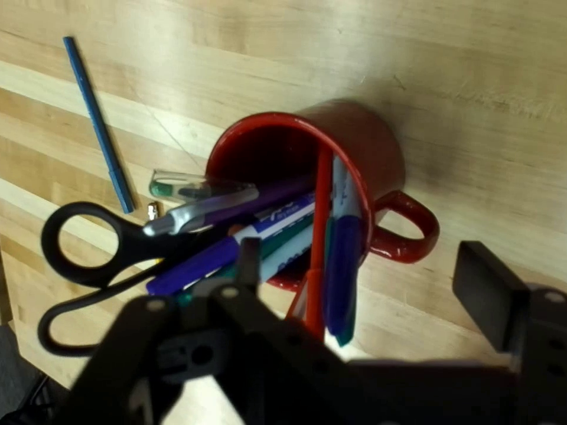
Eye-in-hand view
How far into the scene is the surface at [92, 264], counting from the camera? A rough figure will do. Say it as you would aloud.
Forty-five centimetres
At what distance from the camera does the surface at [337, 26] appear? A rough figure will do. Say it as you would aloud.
Twenty-four centimetres
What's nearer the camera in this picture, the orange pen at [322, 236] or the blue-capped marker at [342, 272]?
The blue-capped marker
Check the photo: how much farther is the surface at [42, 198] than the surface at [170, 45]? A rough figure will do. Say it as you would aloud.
Fifteen centimetres
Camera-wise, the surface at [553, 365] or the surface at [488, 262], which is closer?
The surface at [553, 365]
